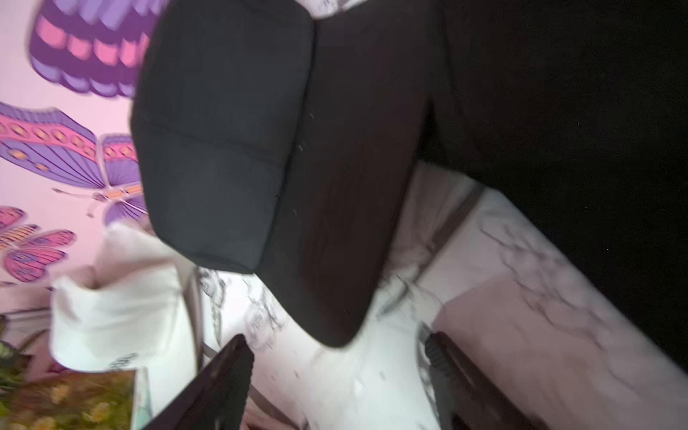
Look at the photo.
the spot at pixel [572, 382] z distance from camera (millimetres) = 71
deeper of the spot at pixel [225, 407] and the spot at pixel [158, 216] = spot at pixel [158, 216]
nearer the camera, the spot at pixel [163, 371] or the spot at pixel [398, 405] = spot at pixel [398, 405]
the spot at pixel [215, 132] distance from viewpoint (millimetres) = 122
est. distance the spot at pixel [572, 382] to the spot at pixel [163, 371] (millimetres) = 387
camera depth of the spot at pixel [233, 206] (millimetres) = 136
